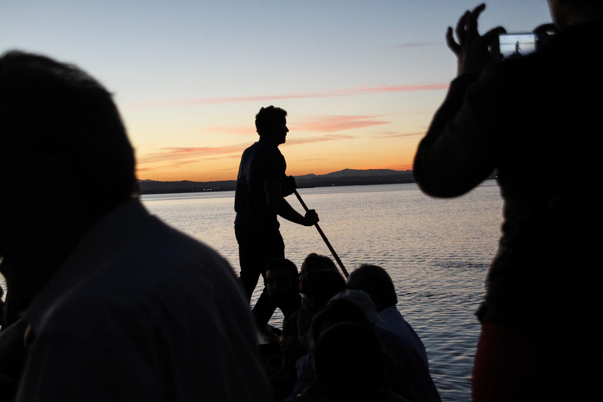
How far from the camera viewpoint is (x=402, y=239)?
23859 mm

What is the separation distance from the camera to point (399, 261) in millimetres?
16703

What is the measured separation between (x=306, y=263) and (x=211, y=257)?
3.59m

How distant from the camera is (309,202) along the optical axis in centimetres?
7431

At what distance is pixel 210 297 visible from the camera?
1126 mm

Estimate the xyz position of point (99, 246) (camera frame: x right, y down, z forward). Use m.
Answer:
(-0.38, 0.09, 1.07)

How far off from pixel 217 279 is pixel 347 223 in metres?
33.3

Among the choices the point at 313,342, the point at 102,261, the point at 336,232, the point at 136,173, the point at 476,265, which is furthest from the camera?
the point at 336,232

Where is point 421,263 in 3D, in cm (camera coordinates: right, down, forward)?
(342, 179, 1614)

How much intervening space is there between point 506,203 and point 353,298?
1805 millimetres

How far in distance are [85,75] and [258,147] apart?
11.8 feet

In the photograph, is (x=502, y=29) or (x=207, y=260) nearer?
(x=207, y=260)

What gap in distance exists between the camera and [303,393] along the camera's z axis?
2.62 m

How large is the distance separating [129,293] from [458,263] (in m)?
15.8

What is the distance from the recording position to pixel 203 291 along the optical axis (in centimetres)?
111

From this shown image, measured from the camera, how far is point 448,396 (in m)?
5.63

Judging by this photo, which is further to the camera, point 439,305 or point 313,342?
point 439,305

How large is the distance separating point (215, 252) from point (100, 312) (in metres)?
0.38

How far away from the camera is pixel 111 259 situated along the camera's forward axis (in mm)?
1038

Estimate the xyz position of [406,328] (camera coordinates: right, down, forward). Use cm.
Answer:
(64, 77, 340)

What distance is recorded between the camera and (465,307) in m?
9.95

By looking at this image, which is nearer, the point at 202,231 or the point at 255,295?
the point at 255,295

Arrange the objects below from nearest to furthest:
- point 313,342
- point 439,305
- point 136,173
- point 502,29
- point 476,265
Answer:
1. point 136,173
2. point 502,29
3. point 313,342
4. point 439,305
5. point 476,265
